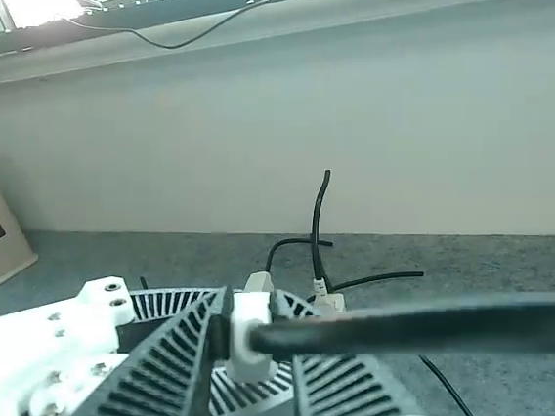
<question>Find the distance between the surface at (x=534, y=68) and the camera.
Options: 42 mm | 398 mm | 188 mm | 88 mm</question>
<answer>398 mm</answer>
<question>Does the white two-prong plug near (x=251, y=348) lie beyond 70 mm of the camera?
Options: Yes | No</question>
<answer>Yes</answer>
<question>In this picture, how far from the camera is the surface at (x=190, y=104)?
Options: 289 mm | 157 mm | 531 mm | 85 mm</question>
<answer>531 mm</answer>
<question>Where along the depth axis is the surface at (x=88, y=270), counting from the camera?
Options: 2193 mm | 581 mm | 1129 mm | 299 mm</question>
<answer>581 mm</answer>
<question>In this picture, how far from the camera is the surface at (x=192, y=361)?
Options: 51 mm | 94 mm</question>
<answer>94 mm</answer>
